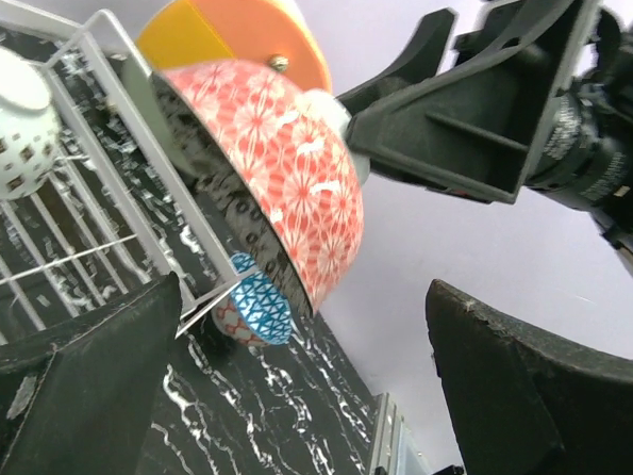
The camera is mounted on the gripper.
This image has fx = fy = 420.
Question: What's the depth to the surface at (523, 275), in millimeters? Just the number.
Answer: 714

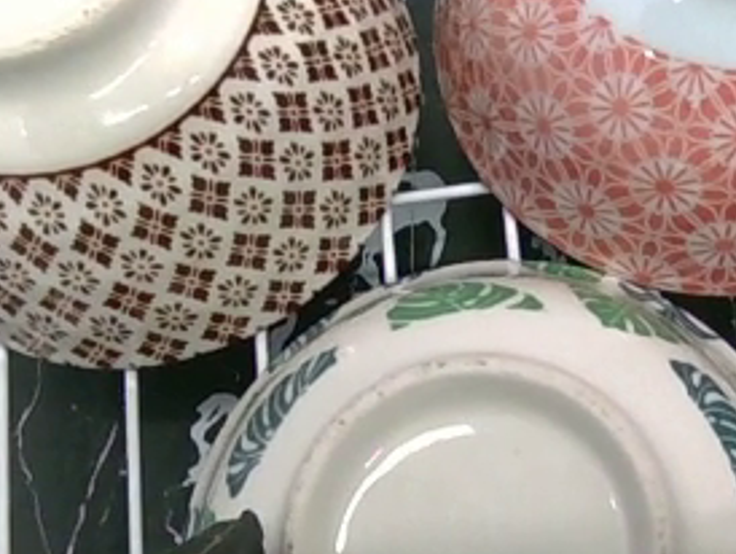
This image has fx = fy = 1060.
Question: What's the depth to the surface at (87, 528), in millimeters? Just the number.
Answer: 256

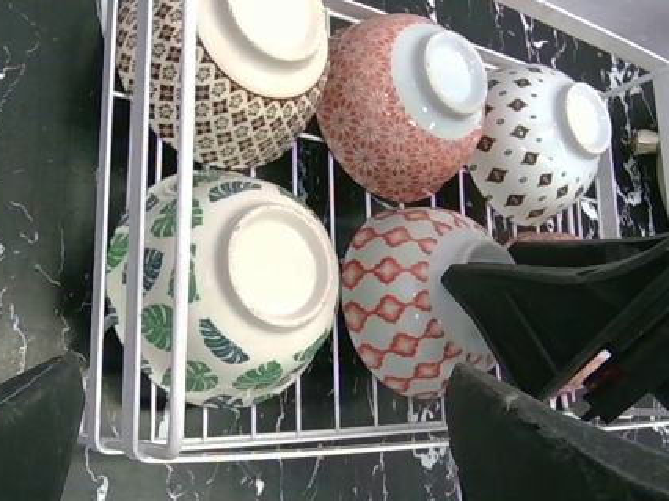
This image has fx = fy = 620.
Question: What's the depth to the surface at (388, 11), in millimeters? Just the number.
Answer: 491

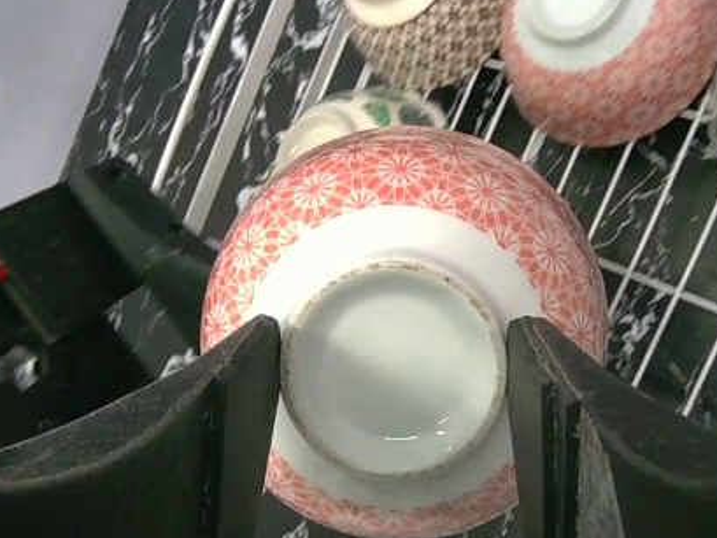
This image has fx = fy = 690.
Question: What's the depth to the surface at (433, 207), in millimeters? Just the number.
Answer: 154

